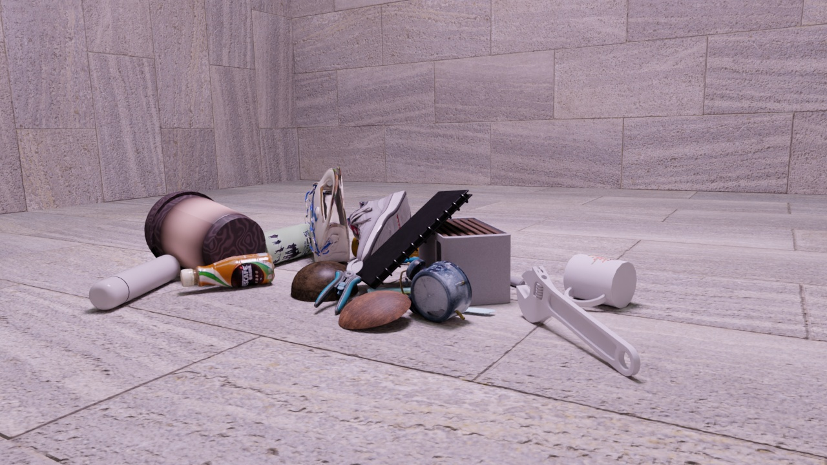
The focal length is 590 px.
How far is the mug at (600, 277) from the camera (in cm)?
96.5
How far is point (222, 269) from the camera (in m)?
1.087
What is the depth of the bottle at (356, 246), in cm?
133.9
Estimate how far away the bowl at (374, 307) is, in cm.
89.5
